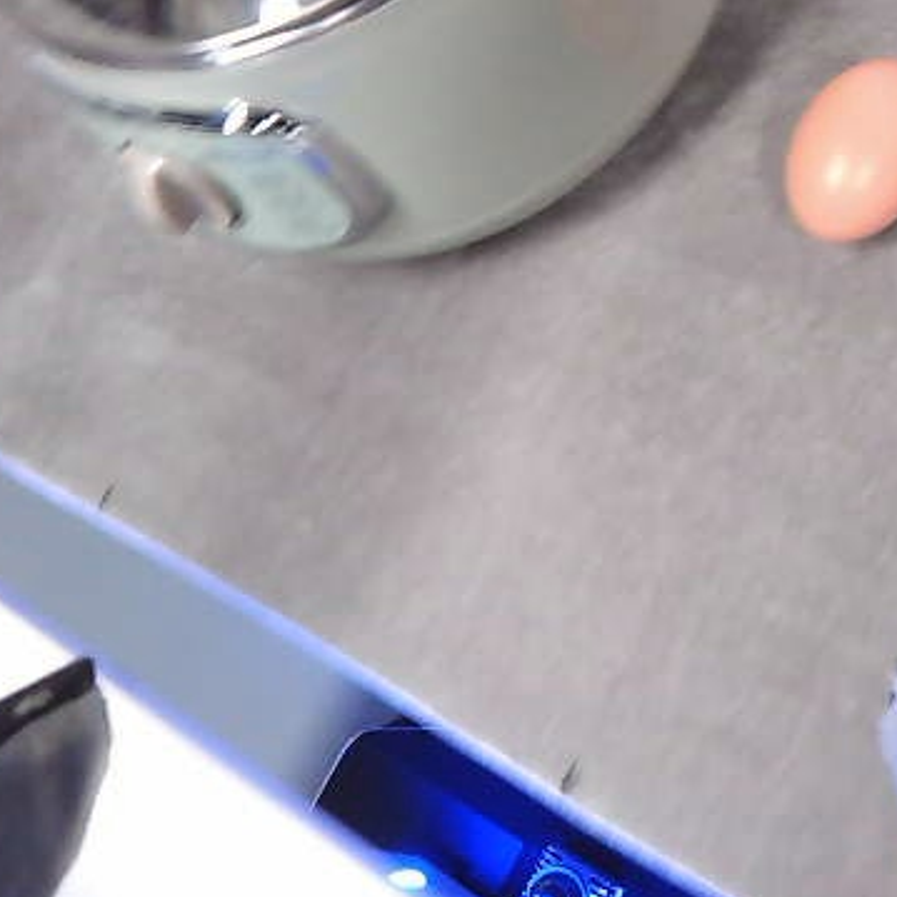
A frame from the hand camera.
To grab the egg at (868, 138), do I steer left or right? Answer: right
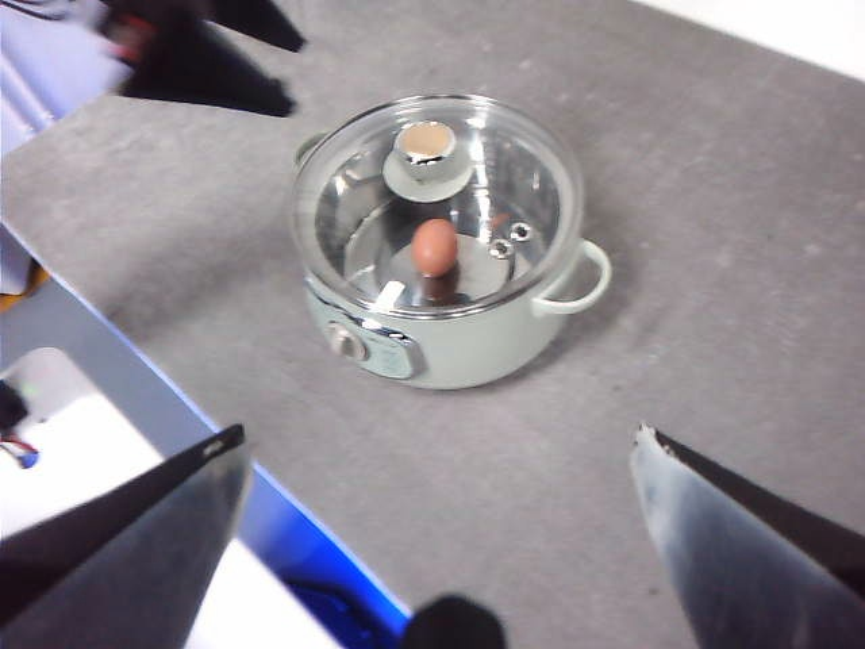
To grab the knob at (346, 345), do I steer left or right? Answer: left
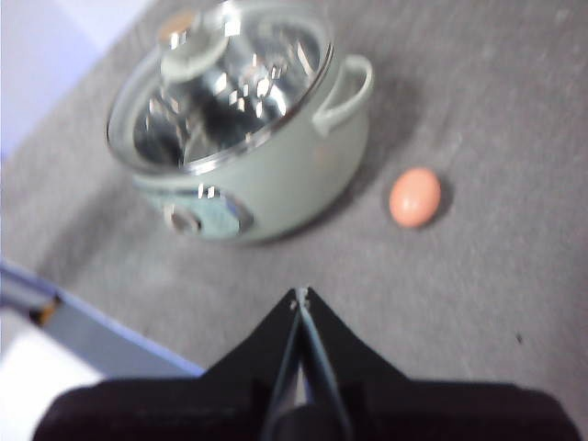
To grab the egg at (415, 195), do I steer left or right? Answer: right
